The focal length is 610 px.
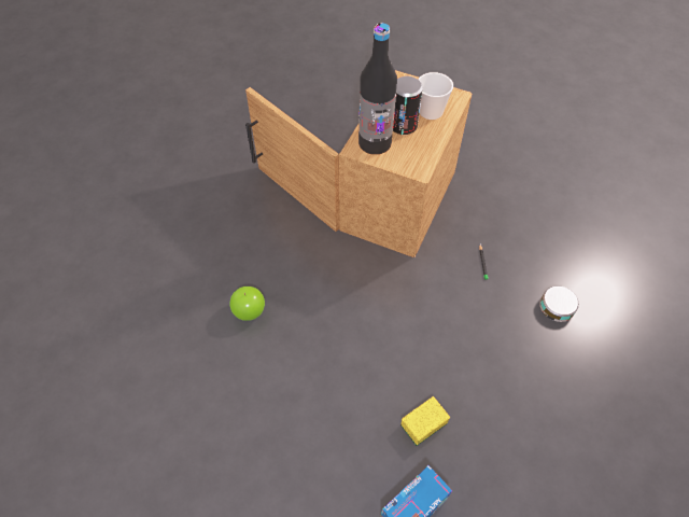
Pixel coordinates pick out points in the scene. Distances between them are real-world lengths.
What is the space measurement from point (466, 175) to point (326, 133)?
0.43m

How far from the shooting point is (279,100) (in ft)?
6.23

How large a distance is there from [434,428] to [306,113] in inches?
40.75

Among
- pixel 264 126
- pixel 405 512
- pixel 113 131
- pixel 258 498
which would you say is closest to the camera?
pixel 405 512

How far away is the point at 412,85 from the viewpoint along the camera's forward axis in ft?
4.36

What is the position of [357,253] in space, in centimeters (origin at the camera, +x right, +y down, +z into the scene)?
(3.5, -1.2, 157.6)

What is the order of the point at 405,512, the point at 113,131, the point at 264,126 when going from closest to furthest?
the point at 405,512 → the point at 264,126 → the point at 113,131

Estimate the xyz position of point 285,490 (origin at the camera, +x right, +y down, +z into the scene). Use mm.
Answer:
(-120, 473, 1247)

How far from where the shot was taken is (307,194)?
1602 mm

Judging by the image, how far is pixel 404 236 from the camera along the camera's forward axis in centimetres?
151.5

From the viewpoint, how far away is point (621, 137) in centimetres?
181.1

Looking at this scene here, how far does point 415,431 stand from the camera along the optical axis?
127.5 centimetres

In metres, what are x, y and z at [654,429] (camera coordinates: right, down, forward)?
(0.668, 0.368, 1.319)

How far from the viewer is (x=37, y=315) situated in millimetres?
1474

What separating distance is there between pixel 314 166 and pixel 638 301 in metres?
0.86

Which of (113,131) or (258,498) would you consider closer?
(258,498)

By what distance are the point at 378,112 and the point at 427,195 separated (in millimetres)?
235

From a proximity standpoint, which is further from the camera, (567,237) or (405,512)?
(567,237)

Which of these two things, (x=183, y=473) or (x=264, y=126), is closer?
(x=183, y=473)

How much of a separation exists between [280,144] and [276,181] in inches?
6.96

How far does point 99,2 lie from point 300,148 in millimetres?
1232

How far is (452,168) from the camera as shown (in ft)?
5.43

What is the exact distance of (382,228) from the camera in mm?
1529
